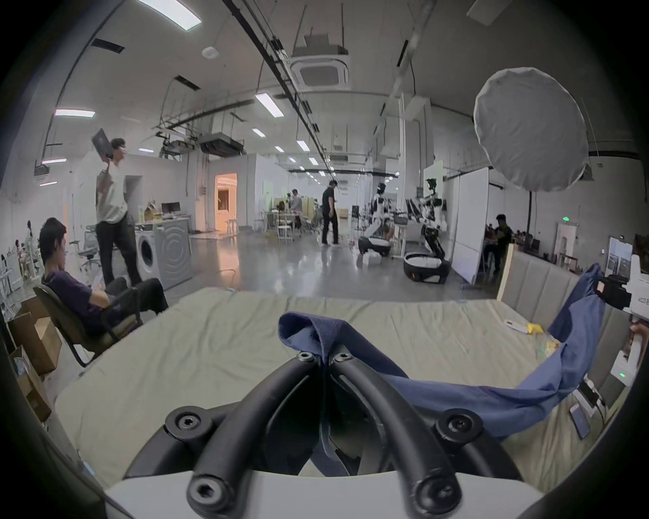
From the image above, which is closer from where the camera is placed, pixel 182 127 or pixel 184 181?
pixel 182 127

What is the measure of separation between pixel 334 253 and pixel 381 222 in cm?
122.3

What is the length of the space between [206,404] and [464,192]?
3834 millimetres

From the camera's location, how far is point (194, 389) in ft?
1.274

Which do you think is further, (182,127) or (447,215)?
(182,127)

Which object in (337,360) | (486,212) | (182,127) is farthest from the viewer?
(182,127)

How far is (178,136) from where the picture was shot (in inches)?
173.46

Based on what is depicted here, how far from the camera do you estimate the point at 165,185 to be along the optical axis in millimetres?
4876

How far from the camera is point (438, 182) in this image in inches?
131.09

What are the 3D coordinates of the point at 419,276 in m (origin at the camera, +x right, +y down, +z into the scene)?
(1.364, 0.229, 2.542)

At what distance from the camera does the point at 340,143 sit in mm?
7185

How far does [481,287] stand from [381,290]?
1.771 metres

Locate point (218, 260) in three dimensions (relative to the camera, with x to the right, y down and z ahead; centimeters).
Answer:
(-205.6, 0.2, 338.2)

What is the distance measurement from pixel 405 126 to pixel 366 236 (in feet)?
13.349

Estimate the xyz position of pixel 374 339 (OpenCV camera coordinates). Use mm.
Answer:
(197, 311, 703)

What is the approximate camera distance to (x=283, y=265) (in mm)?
3311

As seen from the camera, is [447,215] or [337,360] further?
[447,215]

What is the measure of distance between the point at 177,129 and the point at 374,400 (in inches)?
314.16

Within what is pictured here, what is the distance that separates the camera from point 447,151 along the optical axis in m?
5.255

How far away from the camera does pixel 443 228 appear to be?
3267 mm

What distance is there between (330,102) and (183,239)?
20.714ft

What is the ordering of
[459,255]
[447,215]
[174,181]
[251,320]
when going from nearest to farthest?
[251,320] < [459,255] < [447,215] < [174,181]

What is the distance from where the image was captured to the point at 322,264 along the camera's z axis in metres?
3.421
